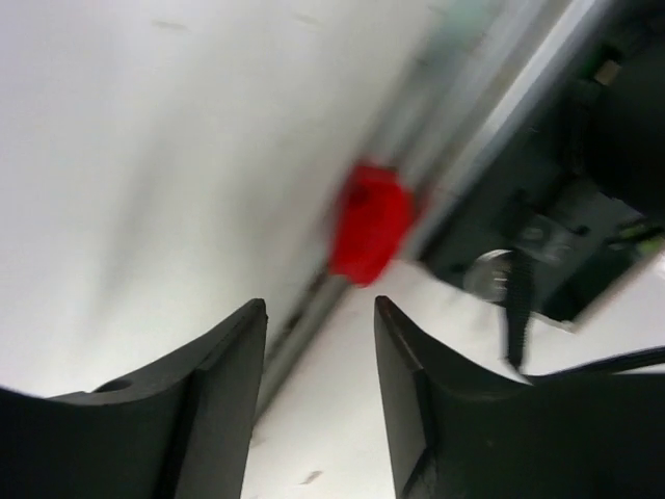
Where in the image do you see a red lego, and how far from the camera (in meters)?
(369, 219), 0.170 meters

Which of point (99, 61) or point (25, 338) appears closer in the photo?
point (99, 61)

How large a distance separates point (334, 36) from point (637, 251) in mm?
188

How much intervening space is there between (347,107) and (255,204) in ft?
0.168

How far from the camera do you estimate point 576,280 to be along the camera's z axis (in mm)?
216

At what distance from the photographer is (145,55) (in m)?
0.128

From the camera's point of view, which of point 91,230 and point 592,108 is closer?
point 592,108

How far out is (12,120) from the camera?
0.436 feet

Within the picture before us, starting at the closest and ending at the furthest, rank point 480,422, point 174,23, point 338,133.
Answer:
point 480,422
point 174,23
point 338,133

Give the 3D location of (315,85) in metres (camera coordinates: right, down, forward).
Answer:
(-0.007, -0.057, 0.141)

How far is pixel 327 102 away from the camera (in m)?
0.145

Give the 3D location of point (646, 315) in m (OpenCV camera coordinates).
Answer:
(0.176, 0.035, 0.228)

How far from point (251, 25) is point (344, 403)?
0.193 meters

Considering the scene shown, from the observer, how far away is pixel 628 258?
212mm

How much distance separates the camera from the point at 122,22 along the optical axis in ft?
0.402

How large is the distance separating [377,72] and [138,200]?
0.326 ft

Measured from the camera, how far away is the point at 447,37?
0.153 metres

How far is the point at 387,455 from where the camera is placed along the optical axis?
271mm
